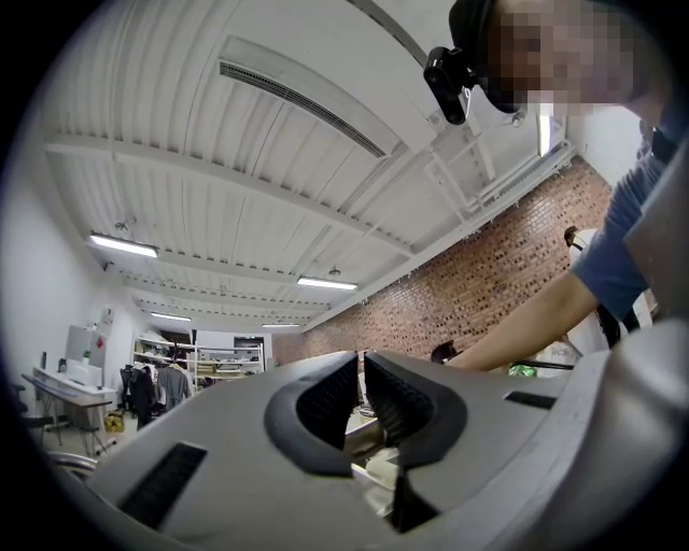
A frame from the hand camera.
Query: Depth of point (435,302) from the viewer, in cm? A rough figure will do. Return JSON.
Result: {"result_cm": 247}
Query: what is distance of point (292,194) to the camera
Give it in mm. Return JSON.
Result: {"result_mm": 1577}
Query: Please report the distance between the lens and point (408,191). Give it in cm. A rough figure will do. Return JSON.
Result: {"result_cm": 184}
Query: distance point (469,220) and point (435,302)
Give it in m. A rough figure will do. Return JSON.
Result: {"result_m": 1.41}
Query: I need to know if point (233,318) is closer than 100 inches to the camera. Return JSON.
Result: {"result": false}
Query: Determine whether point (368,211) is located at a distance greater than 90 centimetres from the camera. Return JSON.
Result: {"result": true}
